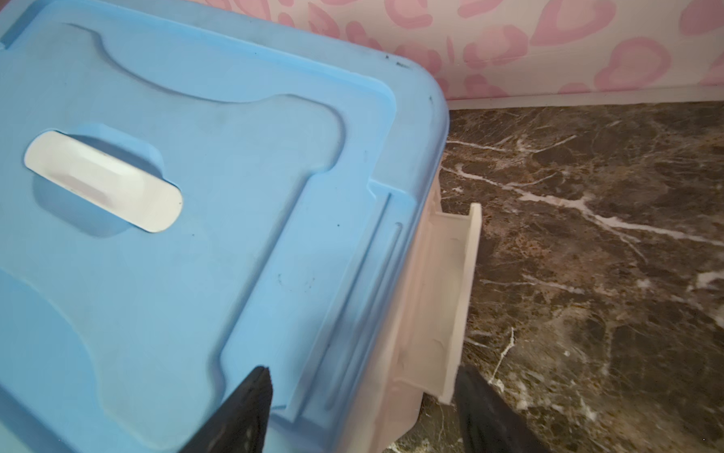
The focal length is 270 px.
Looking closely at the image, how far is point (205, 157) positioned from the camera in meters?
0.147

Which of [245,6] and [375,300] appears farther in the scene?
[245,6]

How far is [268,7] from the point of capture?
0.433m

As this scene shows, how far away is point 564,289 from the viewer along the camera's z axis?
0.244 metres

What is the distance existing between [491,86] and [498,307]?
0.288m

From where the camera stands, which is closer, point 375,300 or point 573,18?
point 375,300

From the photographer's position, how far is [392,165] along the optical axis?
5.08 inches

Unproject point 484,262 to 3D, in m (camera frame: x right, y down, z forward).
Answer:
(0.127, 0.035, 0.284)

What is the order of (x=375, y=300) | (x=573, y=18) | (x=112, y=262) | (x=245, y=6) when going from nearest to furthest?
1. (x=375, y=300)
2. (x=112, y=262)
3. (x=573, y=18)
4. (x=245, y=6)

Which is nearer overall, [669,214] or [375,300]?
[375,300]

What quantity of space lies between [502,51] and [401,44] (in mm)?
134

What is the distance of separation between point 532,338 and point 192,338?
25.8cm

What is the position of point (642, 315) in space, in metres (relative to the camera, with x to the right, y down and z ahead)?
(0.220, 0.065, 0.214)

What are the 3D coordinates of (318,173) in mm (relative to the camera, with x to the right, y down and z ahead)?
(-22, -25, 138)

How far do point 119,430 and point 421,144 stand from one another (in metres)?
0.179

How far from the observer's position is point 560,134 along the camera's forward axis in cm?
30.6

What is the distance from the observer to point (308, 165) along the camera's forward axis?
0.454ft

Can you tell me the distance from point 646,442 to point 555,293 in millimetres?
102

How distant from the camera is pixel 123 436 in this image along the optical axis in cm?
11.5

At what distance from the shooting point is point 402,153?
0.429ft

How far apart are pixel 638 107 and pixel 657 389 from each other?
0.253 meters

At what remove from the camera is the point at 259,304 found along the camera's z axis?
12.3cm

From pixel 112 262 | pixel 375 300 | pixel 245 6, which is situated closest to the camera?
pixel 375 300
